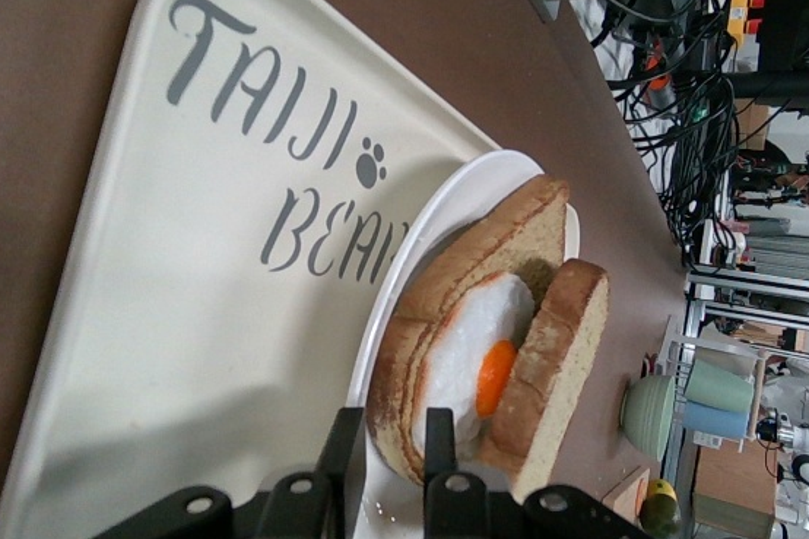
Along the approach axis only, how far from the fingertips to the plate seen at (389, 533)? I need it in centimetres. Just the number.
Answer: 6.9
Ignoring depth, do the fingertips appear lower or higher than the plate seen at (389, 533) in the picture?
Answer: Higher
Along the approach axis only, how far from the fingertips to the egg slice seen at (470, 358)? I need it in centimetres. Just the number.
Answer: 7.8
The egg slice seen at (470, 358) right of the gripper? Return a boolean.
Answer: True
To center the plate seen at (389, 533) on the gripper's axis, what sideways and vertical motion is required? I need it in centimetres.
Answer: left 0.8, then down 7.5
